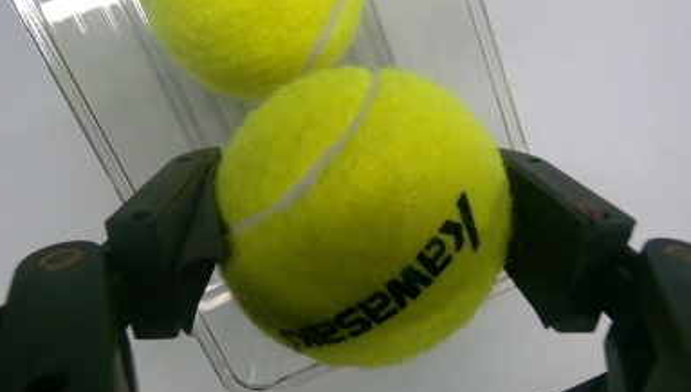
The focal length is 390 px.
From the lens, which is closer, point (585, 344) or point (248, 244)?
point (248, 244)

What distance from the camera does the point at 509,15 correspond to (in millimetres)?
173

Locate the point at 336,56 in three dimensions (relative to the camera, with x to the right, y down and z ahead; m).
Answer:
(-0.003, -0.040, 0.112)

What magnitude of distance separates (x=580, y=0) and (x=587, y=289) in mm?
161

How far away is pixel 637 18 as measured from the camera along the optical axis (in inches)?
7.16

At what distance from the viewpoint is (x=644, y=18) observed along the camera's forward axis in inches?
7.18

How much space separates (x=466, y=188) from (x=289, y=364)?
0.521ft

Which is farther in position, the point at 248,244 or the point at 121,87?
the point at 121,87

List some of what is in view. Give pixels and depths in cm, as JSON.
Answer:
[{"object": "yellow tennis ball", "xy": [361, 219], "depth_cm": 6.0}]

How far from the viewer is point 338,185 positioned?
6.0 cm

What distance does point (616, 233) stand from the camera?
64mm

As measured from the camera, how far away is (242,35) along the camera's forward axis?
3.97 inches

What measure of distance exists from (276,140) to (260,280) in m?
0.024

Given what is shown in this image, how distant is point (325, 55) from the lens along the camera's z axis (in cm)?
11.2

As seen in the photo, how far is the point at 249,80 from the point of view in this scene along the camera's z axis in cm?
11.2

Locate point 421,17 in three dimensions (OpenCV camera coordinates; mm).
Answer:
(32, -76, 167)

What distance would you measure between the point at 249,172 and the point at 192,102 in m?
0.108

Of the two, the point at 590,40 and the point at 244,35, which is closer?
the point at 244,35
